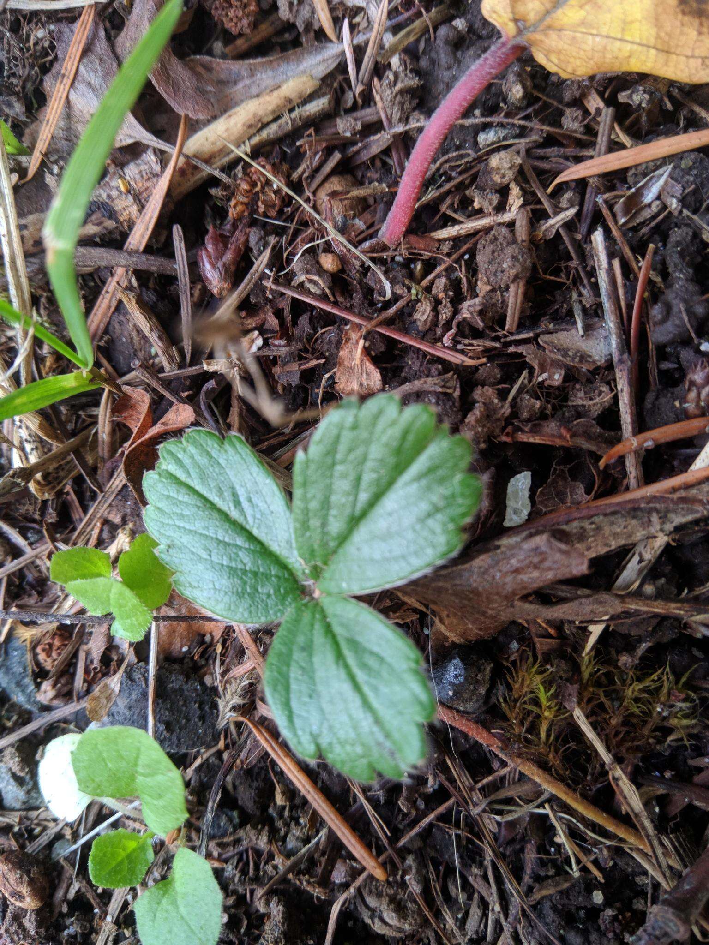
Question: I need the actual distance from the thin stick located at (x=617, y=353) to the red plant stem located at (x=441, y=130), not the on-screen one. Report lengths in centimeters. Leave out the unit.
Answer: 3.5

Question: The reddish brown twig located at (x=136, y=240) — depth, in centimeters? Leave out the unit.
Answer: 10.9

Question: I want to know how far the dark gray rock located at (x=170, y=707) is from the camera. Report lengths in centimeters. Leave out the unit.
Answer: 10.3

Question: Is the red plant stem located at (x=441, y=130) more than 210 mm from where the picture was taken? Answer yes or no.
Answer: no

